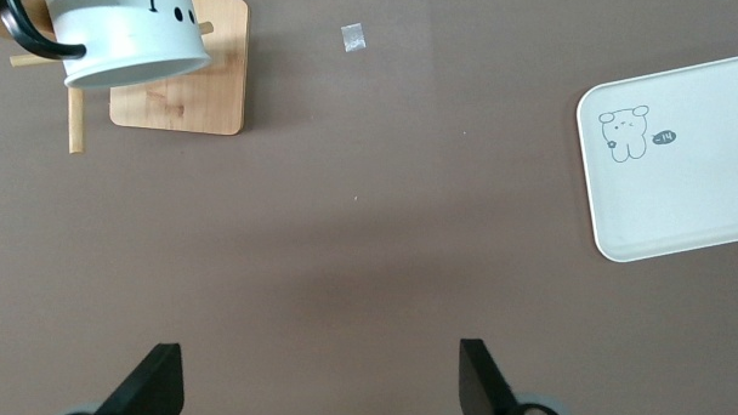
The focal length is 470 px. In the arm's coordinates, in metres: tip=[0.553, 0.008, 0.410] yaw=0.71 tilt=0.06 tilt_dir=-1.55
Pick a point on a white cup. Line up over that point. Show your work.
White cup: pixel (124, 17)
Spot straight below the gripper: (358, 179)
Gap right in the picture ≈ -0.129 m
Gap up in the picture ≈ 0.141 m
Picture right, in the arm's axes = (cos(yaw), sin(yaw)) = (cos(0.71), sin(0.71)) = (0.758, 0.652)
Picture up, in the arm's axes = (-sin(yaw), cos(yaw)) = (-0.652, 0.758)
Move = gap right × picture right + gap up × picture up = -0.129 × (0.758, 0.652) + 0.141 × (-0.652, 0.758) = (-0.190, 0.023) m
Goal = tip + move = (0.553, 0.008) + (-0.190, 0.023) = (0.363, 0.031) m
Distance to move = √((-0.190)² + 0.023²) = 0.191 m
Lined up to begin with (within 0.02 m)? 0.191 ≥ 0.02, so no
